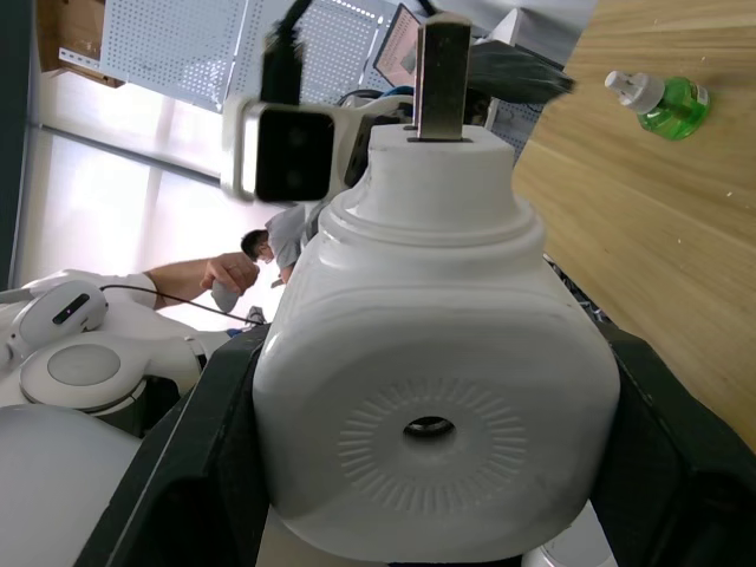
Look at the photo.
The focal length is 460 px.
Say which is nearer to the lens: the metal prong at pixel x=444, y=41 or the white cap at pixel x=642, y=91.
A. the metal prong B. the white cap
A. the metal prong
Can you estimate how long the white cap at pixel x=642, y=91 is?
A. 1.2 inches B. 1.8 inches
B. 1.8 inches
